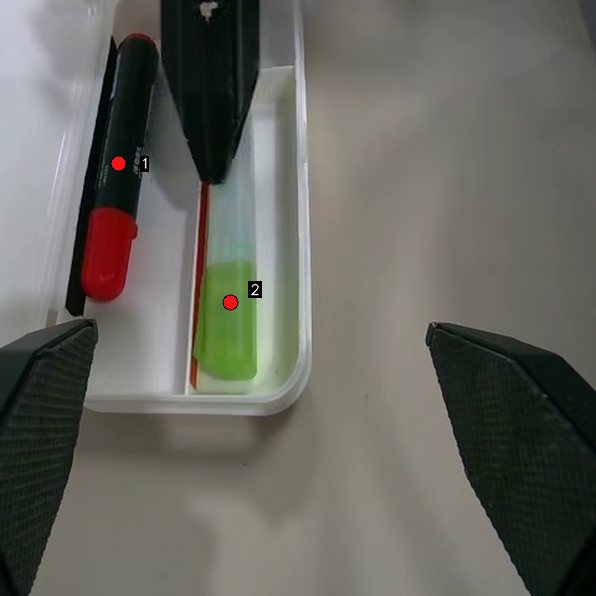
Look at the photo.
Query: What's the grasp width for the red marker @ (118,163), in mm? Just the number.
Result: 14
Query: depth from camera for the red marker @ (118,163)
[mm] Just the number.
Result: 165
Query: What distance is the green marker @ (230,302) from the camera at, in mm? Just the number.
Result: 150
